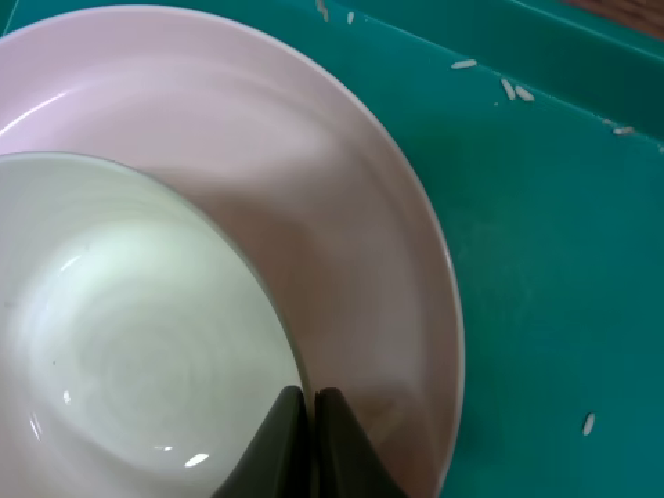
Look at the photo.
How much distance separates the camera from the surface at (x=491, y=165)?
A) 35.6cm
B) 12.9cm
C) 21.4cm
B
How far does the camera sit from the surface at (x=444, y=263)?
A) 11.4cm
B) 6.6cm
A
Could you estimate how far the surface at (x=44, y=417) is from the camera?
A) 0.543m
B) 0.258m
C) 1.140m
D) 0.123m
D
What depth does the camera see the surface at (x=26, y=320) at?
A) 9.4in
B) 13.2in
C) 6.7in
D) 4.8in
D
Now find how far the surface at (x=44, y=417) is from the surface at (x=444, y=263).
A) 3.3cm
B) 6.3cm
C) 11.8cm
C
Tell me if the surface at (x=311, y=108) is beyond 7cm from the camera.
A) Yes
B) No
A
